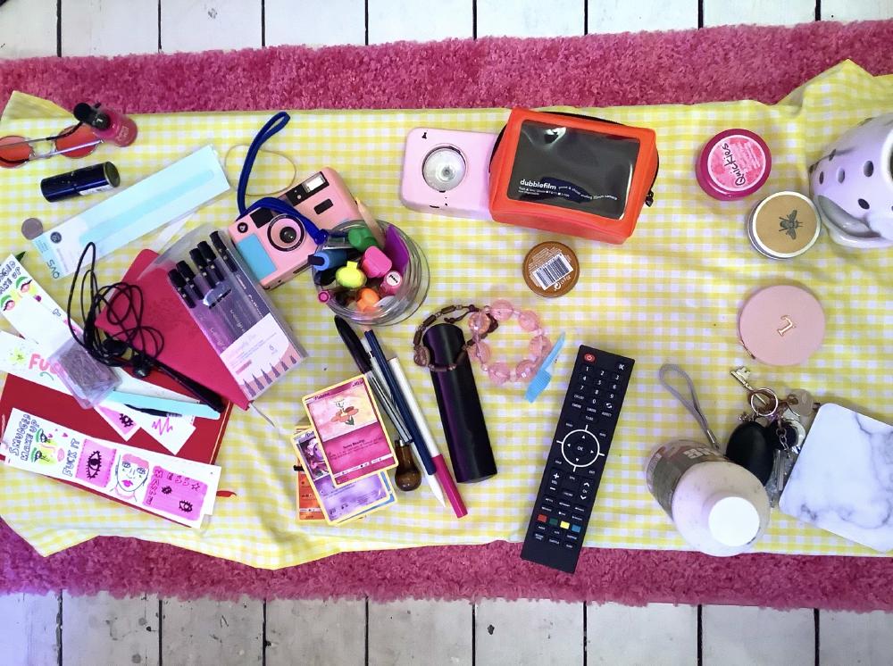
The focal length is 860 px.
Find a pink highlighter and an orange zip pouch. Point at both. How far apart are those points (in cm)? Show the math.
Pink highlighter: at (429, 442), depth ≈ 80.0 cm
Orange zip pouch: at (571, 175), depth ≈ 71.3 cm
Difference in the image plane ≈ 26.2 cm
Depth difference = 80.0 - 71.3 = 8.7 cm
Total distance = √(difference in the image plane² + depth difference²) = √(26.2² + 8.7²) = 27.6 cm
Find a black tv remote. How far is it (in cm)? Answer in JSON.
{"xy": [576, 459], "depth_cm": 77.6}
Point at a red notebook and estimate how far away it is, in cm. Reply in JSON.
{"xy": [177, 332], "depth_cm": 79.9}
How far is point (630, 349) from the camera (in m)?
0.791
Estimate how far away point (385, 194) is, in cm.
81.1
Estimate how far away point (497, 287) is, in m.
0.800
